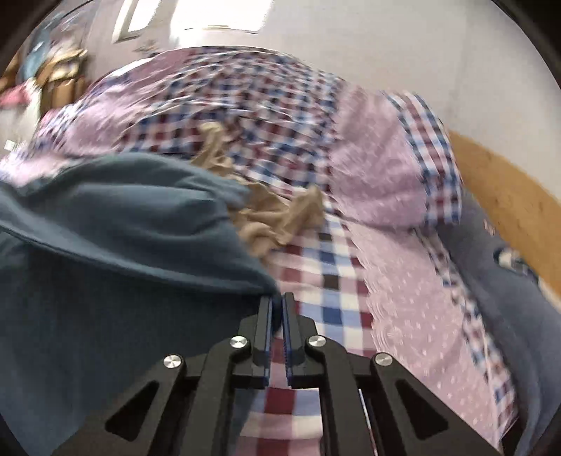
Tell me which of pixel (437, 249) and pixel (255, 375) sits nearer to the lens. Tell me briefly.
Out of pixel (437, 249) and pixel (255, 375), closest to the camera is pixel (255, 375).
depth check: pixel (420, 334) vs pixel (402, 162), which is farther
Tell me briefly.
Between pixel (420, 334) and pixel (402, 162), the greater distance from the camera belongs to pixel (402, 162).
Is pixel (177, 82) further away from the camera than pixel (248, 329)?
Yes
depth of pixel (341, 170)
(in centimetres) Tell me briefly.
In this image, the depth of pixel (341, 170) is roughly 46 cm.
Pixel (177, 82) and pixel (341, 170): distance, in centimetres? Tell me briefly.
Going straight from pixel (177, 82) to pixel (341, 170) covers 53 cm.
Kindly provide the distance between pixel (248, 329) and pixel (420, 334). (in centimetres) Tell me briefly.
The real-world distance between pixel (248, 329) and pixel (420, 334) is approximately 26 cm.
How far does pixel (255, 375) sit from pixel (402, 162), in centimetres? Tell me briefly.
The real-world distance between pixel (402, 162) and pixel (255, 375) is approximately 52 cm.
